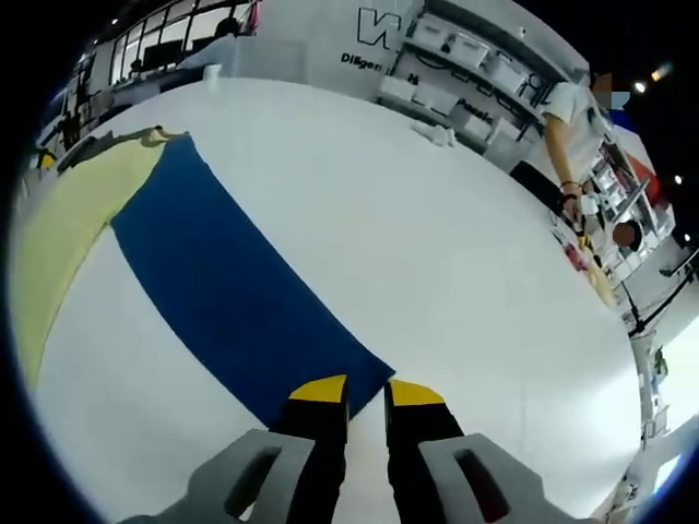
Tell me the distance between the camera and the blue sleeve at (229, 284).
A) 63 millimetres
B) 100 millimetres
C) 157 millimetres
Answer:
C)
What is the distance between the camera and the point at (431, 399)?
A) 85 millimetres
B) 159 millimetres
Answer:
A)
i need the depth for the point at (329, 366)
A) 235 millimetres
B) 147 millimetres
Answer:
B)
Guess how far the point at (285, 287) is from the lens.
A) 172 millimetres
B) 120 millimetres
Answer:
A)
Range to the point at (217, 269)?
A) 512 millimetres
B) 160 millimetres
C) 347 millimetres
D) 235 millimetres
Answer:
B)
